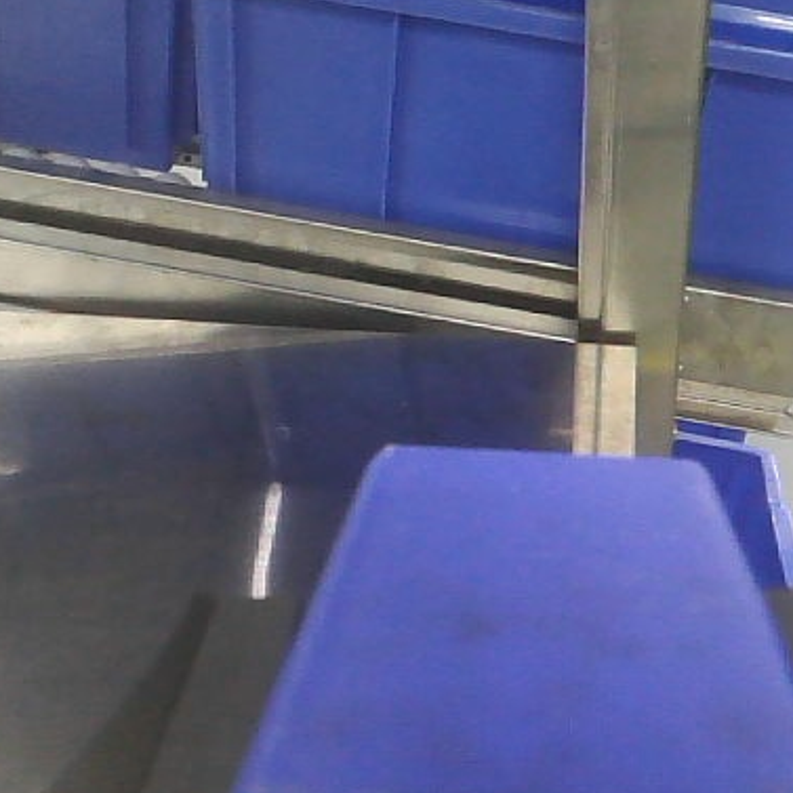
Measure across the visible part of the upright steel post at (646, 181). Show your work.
Actual size ≈ 6.0 cm
Edge pixels: (583, 178), (692, 184)
Apparent size = √((692 - 583)² + (184 - 178)²) = 109 px
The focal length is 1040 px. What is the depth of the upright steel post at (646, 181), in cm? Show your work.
Depth = focal length × actual size / apparent size = 1040 × 6.0 / 109 = 57.2 cm
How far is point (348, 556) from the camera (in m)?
0.10
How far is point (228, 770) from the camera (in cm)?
8.4
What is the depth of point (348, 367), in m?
0.60
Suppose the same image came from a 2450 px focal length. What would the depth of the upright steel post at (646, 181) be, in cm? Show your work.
Depth = focal length × actual size / apparent size = 2450 × 6.0 / 109 = 134.9 cm
